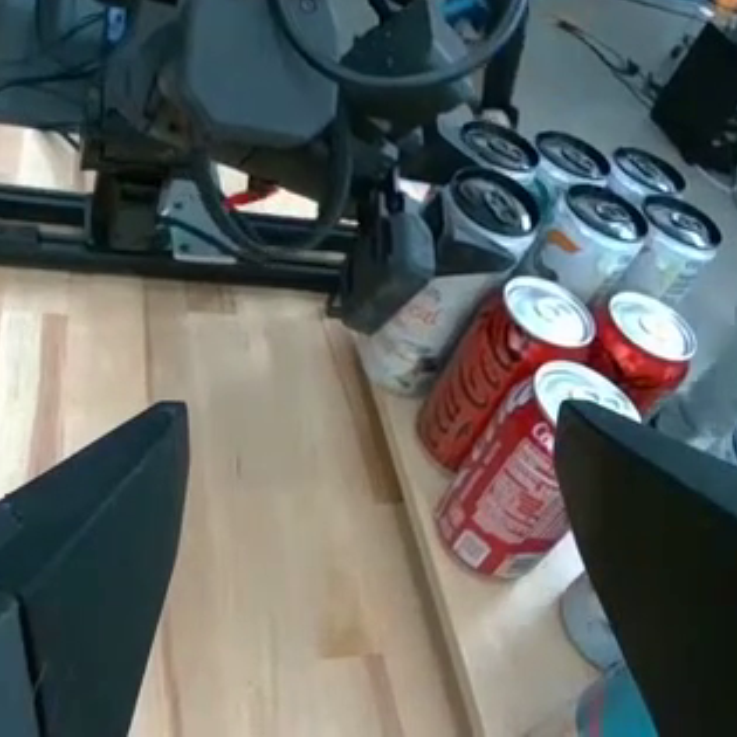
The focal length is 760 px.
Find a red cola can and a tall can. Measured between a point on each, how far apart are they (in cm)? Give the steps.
Red cola can: at (642, 349), depth: about 42.2 cm
Tall can: at (684, 237), depth: about 46.9 cm
Difference across the image: about 8.1 cm
Depth difference = 46.9 - 42.2 = 4.7 cm
Straight-line distance = sqrt(difference across the image^2 + depth difference^2) = sqrt(8.1^2 + 4.7^2) = 9.4 cm
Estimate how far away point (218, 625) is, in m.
0.413
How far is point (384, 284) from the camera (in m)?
0.338
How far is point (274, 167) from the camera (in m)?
0.358
